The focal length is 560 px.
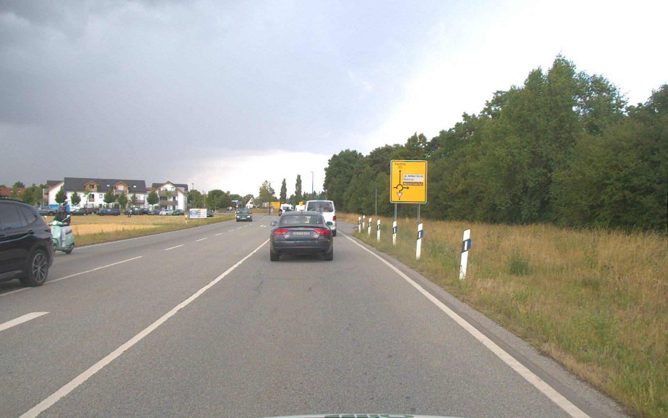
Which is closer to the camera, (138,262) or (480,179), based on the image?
(138,262)

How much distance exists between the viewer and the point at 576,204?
28551mm

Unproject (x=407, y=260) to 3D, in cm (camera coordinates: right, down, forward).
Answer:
(191, 148, 1585)

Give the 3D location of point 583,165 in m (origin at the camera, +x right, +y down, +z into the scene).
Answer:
(11.08, -1.73, 25.53)

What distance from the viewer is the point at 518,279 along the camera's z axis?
39.9ft

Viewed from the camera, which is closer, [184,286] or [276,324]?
[276,324]

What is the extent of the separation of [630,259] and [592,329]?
741 cm

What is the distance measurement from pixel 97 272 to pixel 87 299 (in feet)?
14.9

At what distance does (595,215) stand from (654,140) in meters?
4.20

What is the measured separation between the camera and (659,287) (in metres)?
10.5

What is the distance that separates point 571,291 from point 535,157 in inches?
1204

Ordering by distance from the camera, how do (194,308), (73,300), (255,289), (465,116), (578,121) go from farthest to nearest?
1. (465,116)
2. (578,121)
3. (255,289)
4. (73,300)
5. (194,308)

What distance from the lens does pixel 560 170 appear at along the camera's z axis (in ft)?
93.0

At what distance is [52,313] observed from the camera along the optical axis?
8.38m

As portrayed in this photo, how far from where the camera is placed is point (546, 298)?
972 cm

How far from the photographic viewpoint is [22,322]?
7.61 meters

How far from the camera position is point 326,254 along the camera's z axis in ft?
53.1

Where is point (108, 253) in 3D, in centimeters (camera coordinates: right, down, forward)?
(-809, 159, 1963)

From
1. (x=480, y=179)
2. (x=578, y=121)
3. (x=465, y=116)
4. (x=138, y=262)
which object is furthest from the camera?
(x=465, y=116)

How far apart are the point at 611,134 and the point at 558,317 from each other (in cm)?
2263

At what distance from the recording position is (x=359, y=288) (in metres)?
10.8

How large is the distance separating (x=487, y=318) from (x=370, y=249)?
1273cm

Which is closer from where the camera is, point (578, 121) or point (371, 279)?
point (371, 279)
